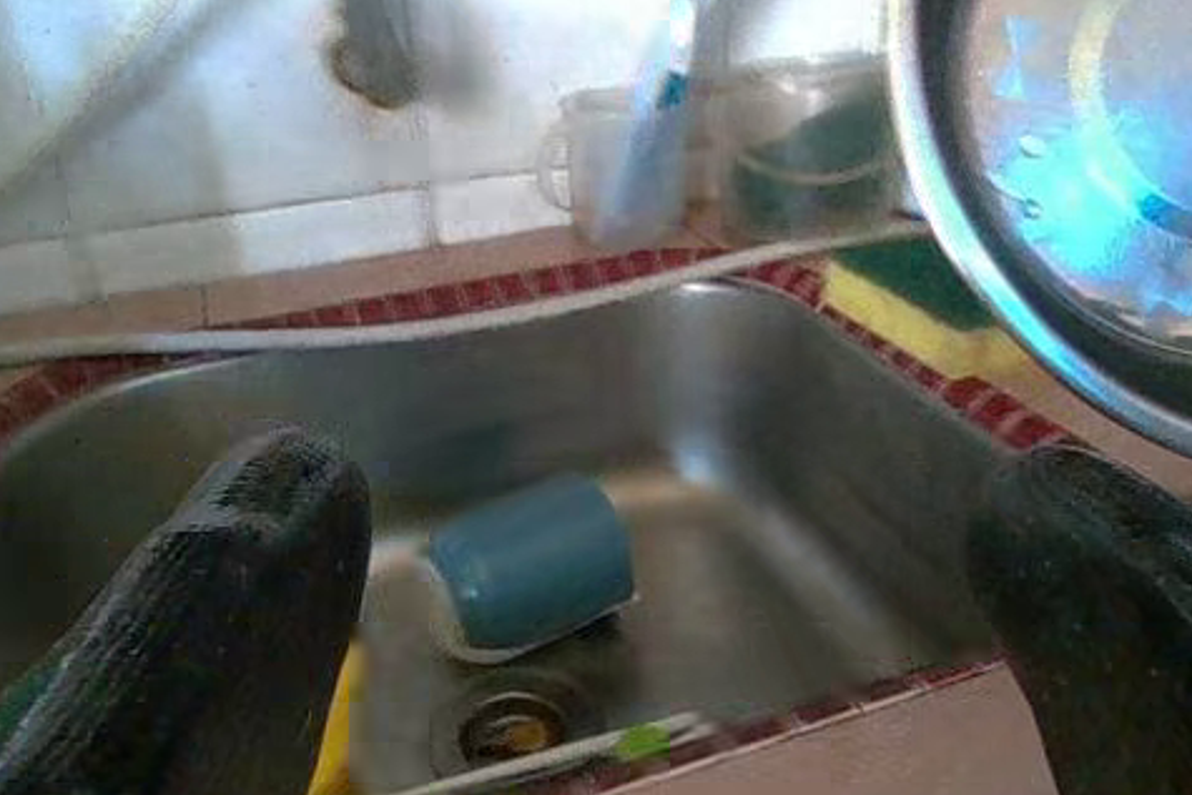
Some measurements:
13 centimetres wide hole, the blue cup pass or not
(yes/no)
yes
From where this photo was taken, how far away is the blue cup? (Unit: cm) No need to be exact. Don't use digits.
forty-eight centimetres
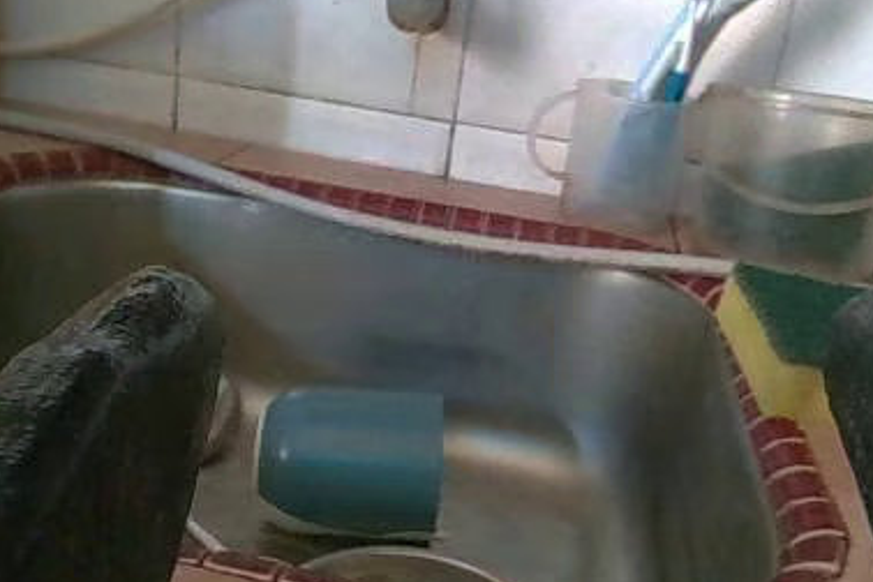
From where this photo was taken, how far away is the blue cup? (Unit: cm) No need to be exact. Don't use digits.
forty-six centimetres
